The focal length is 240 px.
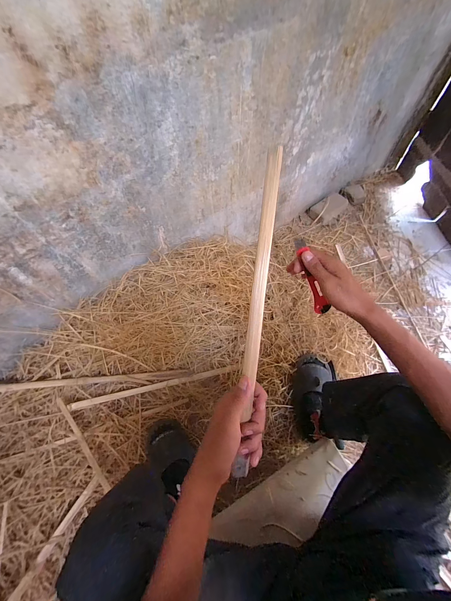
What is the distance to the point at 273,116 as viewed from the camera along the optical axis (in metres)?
0.773

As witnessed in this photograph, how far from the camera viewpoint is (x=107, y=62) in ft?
1.523

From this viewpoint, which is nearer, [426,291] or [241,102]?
[241,102]

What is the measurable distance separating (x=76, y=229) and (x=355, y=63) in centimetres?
104.5

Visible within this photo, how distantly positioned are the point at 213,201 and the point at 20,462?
104.4 centimetres

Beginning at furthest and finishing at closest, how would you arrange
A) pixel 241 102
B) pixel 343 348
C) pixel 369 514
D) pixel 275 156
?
pixel 343 348
pixel 241 102
pixel 369 514
pixel 275 156

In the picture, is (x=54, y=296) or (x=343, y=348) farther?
(x=343, y=348)

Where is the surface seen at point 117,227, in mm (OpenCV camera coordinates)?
(-329, -223, 732)

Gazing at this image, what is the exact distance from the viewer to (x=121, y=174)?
62.9 cm

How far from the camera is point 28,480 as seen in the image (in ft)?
2.390

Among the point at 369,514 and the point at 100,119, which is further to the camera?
the point at 100,119

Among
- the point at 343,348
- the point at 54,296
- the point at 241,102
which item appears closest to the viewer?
the point at 241,102

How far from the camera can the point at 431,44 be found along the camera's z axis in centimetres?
91.4

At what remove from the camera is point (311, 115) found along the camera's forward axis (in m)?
0.854

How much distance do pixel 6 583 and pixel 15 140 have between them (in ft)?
3.684

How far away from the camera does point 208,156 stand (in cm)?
73.7

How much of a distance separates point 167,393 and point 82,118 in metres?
0.779

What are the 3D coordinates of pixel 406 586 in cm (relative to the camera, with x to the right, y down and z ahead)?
(28.3, 44.8, 37.6)

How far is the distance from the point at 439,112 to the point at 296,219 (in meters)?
0.817

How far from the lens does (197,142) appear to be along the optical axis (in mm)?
687

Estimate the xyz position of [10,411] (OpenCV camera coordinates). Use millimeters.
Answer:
(-705, 365, 786)

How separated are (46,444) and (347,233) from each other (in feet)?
4.970

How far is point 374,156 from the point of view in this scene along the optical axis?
1292mm
